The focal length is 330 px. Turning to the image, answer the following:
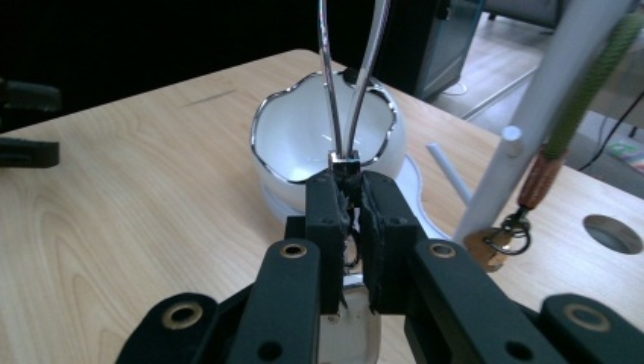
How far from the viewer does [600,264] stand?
291 millimetres

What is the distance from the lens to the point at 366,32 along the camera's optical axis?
1.351 metres

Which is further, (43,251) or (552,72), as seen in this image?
(43,251)

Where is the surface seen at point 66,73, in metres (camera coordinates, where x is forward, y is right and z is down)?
(0.770, -0.600, -0.255)

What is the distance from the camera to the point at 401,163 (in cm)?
26.8

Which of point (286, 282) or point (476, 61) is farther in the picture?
point (476, 61)

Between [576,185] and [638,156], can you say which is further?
[638,156]

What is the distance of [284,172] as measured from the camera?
330 mm

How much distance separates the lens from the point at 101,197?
321mm

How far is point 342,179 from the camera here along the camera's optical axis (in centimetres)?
11.3

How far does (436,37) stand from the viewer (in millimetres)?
1408

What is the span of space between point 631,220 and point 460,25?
151.7cm

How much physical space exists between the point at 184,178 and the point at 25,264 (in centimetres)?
14.4

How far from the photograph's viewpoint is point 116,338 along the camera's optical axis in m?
0.224

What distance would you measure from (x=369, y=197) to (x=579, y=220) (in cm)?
34.4

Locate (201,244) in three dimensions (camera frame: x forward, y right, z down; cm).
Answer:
(28.5, -10.4, 5.5)

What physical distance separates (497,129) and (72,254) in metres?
1.809

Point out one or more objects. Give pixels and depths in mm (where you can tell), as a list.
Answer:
- keyring (533, 182)
- white bowl (304, 132): 340 mm
- stand (533, 114): 167 mm
